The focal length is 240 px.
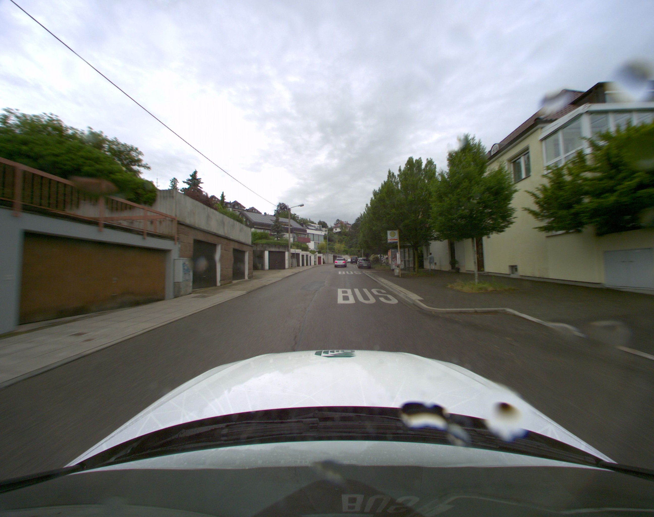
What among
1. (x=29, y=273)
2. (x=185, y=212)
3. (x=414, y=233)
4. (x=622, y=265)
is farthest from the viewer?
(x=414, y=233)

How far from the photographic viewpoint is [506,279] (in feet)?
40.7

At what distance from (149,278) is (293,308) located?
5.76 metres

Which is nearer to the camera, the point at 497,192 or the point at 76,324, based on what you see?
the point at 76,324

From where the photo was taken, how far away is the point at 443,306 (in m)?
7.26

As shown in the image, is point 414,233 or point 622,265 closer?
point 622,265

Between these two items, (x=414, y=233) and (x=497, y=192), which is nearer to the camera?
(x=497, y=192)

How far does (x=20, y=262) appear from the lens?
17.0ft

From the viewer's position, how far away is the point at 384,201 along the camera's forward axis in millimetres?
17432

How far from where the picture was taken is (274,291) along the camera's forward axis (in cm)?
1153

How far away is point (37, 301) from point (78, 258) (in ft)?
4.36

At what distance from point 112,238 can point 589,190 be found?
1431 centimetres

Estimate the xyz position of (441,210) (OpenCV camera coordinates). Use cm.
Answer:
(479, -198, 1062)

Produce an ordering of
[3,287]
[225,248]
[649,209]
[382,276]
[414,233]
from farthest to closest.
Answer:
[382,276] → [414,233] → [225,248] → [649,209] → [3,287]

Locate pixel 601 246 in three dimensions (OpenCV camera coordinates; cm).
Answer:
(951, -36, 862)

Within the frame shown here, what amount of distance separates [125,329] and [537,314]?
9.78 meters

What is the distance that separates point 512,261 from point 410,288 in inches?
268

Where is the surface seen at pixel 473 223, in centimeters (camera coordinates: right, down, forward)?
(585, -137, 1009)

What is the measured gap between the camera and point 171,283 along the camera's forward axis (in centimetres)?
982

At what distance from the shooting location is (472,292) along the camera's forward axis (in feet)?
31.0

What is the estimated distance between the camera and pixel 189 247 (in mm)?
11040

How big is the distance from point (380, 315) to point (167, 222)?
9.39m

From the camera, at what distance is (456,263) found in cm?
1911
